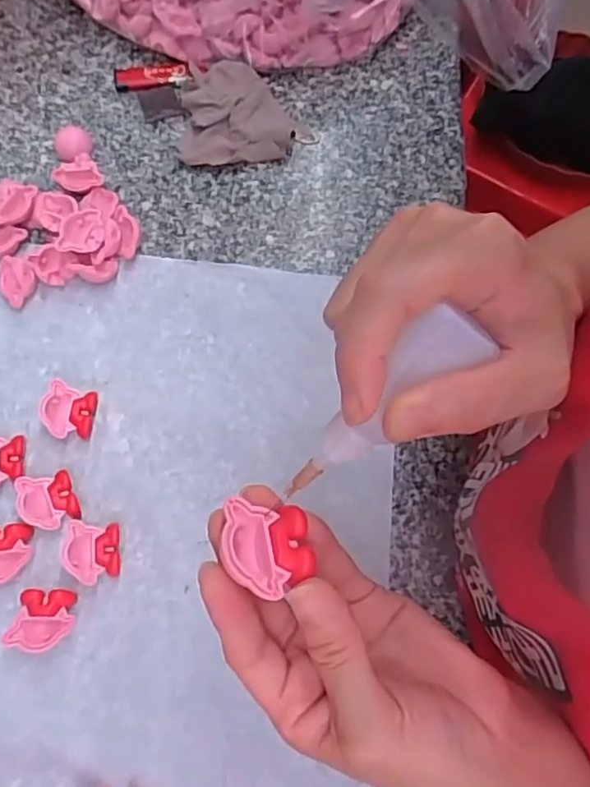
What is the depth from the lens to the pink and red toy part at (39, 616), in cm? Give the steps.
Edges: (2, 642), (76, 595)
Real span across the view ≈ 5.2 cm
Apparent span = √((76 − 2)² + (642 − 595)²) = 88 px
Focal length ≈ 590 px
Depth = focal length × real span / apparent span = 590 × 5.2 / 88 = 34.9 cm
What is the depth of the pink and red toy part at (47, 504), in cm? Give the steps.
Edges: (16, 504), (80, 504)
Real span across the view ≈ 4.0 cm
Apparent span = 80 − 16 = 64 px
Depth = focal length × real span / apparent span = 590 × 4.0 / 64 = 36.9 cm
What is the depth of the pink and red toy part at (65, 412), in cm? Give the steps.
Edges: (59, 378), (59, 439)
Real span across the view ≈ 4.0 cm
Apparent span = 439 − 378 = 61 px
Depth = focal length × real span / apparent span = 590 × 4.0 / 61 = 38.7 cm
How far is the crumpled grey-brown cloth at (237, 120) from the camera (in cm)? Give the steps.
Edges: (180, 137), (314, 136)
Real span across the view ≈ 10.8 cm
Apparent span = √((314 − 180)² + (137 − 136)²) = 134 px
Depth = focal length × real span / apparent span = 590 × 10.8 / 134 = 47.6 cm
